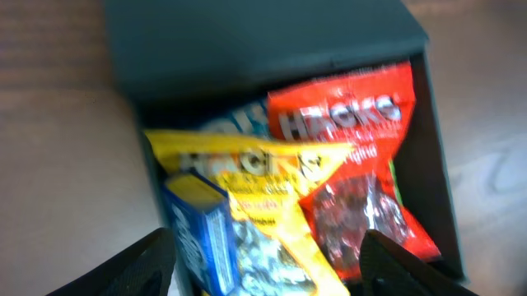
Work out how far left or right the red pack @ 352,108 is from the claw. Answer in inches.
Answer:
I'd say 2.4 inches to the right.
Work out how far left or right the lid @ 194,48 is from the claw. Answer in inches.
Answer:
I'd say 1.4 inches to the left.
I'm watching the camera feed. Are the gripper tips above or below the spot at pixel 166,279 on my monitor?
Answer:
The gripper tips appear above the spot at pixel 166,279 in the image.
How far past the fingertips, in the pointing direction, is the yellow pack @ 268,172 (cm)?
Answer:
7.1 centimetres.
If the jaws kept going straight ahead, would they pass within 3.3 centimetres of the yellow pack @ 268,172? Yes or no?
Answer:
Yes.
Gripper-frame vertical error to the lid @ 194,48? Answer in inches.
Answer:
The gripper should go 2.3 inches up.
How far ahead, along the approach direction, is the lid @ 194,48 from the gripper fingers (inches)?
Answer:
Still 3.1 inches.
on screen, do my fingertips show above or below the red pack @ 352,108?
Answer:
In the frame, the fingertips are below the red pack @ 352,108.
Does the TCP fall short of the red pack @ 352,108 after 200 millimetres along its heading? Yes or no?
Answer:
No.
